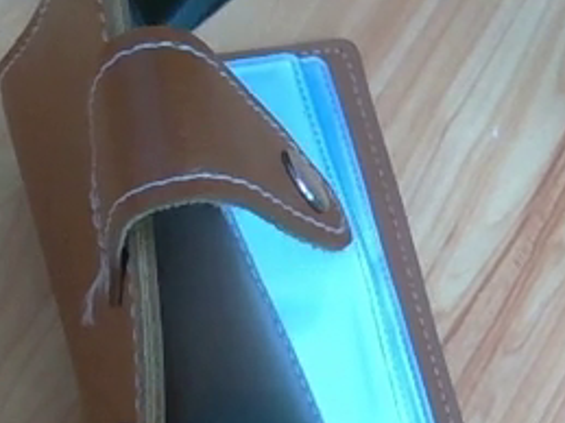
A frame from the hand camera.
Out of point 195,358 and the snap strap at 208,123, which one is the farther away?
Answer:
point 195,358
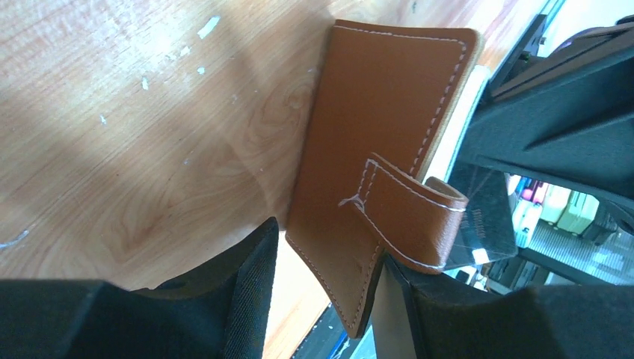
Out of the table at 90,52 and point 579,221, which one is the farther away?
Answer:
point 579,221
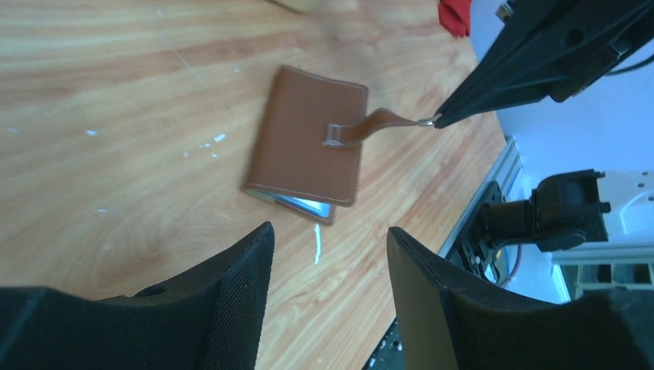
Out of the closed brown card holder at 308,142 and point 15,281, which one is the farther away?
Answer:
the closed brown card holder at 308,142
